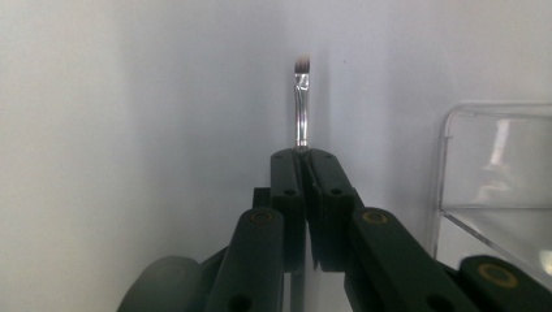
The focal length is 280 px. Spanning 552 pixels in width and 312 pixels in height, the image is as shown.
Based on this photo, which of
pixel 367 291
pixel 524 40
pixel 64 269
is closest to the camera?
pixel 367 291

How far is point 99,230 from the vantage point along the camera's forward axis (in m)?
0.123

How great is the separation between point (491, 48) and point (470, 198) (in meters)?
0.059

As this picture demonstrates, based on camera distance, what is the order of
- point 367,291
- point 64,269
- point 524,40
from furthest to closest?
point 64,269, point 524,40, point 367,291

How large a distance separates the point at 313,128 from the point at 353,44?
35 millimetres

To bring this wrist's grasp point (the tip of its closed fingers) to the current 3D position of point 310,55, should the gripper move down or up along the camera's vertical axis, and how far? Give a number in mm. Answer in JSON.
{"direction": "up", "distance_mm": 45}

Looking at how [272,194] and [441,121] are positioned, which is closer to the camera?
[272,194]

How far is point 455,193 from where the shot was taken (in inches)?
4.51

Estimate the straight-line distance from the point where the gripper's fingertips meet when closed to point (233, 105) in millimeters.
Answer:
37

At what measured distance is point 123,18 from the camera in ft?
0.353

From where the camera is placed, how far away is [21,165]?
0.389 ft

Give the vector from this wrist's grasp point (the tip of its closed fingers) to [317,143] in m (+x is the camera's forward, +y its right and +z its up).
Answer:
(0.001, 0.008, 0.011)

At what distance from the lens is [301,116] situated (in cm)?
11.2

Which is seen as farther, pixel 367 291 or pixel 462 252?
pixel 462 252

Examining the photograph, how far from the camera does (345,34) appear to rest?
107 millimetres

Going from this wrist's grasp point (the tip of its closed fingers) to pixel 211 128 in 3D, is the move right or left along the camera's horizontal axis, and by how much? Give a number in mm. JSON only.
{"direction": "left", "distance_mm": 35}

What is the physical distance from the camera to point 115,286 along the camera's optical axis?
12.8 centimetres

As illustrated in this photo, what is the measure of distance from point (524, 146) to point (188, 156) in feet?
0.445

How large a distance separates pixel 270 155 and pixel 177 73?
0.049 metres

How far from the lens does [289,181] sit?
8.0 cm

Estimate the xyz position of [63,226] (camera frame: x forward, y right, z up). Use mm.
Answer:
(123, -93, -32)

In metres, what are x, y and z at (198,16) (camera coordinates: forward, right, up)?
(0.107, -0.029, 0.053)

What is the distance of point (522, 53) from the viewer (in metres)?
0.107

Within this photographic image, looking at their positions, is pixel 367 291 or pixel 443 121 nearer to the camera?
pixel 367 291

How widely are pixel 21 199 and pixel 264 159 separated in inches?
4.21

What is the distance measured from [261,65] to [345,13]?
0.037 meters

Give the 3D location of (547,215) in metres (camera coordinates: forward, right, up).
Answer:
(0.117, 0.113, -0.025)
